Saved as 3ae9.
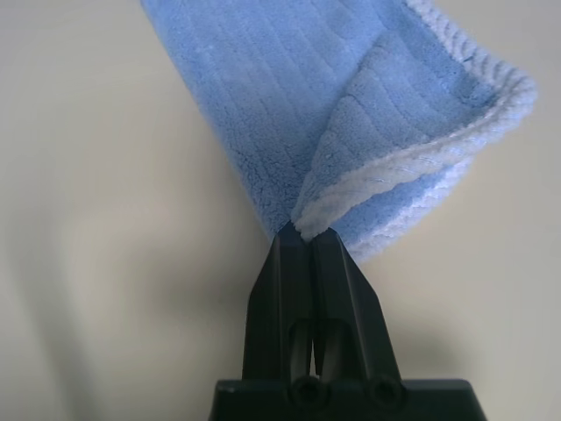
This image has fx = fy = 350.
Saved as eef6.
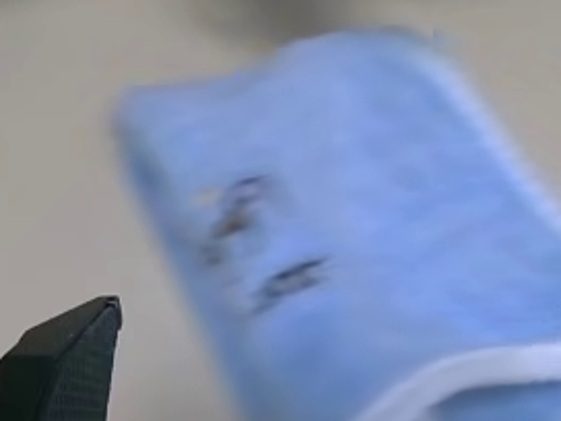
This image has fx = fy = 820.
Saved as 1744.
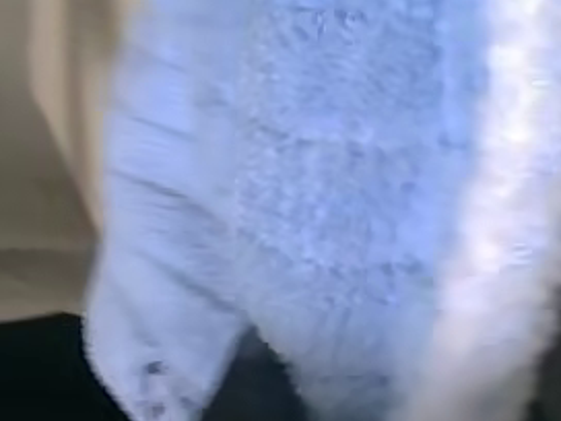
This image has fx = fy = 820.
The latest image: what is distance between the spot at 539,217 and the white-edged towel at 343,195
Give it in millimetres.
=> 22 millimeters
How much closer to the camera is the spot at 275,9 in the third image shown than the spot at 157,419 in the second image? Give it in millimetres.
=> 139 millimeters
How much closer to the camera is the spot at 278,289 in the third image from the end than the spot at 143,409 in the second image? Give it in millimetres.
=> 148 millimeters
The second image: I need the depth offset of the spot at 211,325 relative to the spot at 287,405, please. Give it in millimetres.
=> 35 millimeters
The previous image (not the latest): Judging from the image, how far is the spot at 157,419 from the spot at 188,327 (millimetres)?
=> 38 millimeters
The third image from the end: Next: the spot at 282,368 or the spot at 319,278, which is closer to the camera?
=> the spot at 282,368
